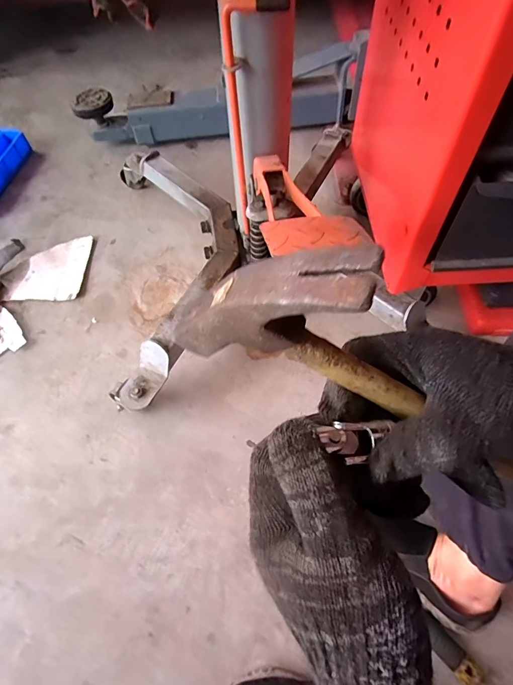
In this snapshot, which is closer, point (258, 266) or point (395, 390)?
point (258, 266)

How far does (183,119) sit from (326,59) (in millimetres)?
443

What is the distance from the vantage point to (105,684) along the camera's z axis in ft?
1.84

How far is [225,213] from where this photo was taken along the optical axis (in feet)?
2.83

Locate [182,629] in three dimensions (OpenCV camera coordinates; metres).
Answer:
(-0.113, 0.436, 0.587)

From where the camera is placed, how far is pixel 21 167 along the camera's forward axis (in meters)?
1.22

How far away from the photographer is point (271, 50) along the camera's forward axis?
51.5 cm

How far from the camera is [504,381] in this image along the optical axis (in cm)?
20.1

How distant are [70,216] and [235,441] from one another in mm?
788

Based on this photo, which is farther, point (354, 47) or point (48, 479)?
point (354, 47)

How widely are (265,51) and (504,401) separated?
1.775ft

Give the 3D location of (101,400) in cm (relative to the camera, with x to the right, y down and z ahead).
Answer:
(-31.7, 11.8, 79.0)

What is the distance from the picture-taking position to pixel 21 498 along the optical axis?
2.275 ft

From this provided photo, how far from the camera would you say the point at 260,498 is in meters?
0.20

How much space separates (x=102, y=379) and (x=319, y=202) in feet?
2.41

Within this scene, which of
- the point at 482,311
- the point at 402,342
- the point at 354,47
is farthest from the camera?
the point at 354,47

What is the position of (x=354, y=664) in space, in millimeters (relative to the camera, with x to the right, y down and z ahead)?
(42, 137, 165)

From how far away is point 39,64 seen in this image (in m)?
1.59

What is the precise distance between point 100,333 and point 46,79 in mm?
1290

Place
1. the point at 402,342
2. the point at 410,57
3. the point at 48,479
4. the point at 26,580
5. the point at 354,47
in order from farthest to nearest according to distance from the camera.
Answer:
the point at 354,47 → the point at 48,479 → the point at 26,580 → the point at 410,57 → the point at 402,342

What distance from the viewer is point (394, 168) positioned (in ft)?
2.89

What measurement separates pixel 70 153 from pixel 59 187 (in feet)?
0.52

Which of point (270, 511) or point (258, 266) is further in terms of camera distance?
point (270, 511)
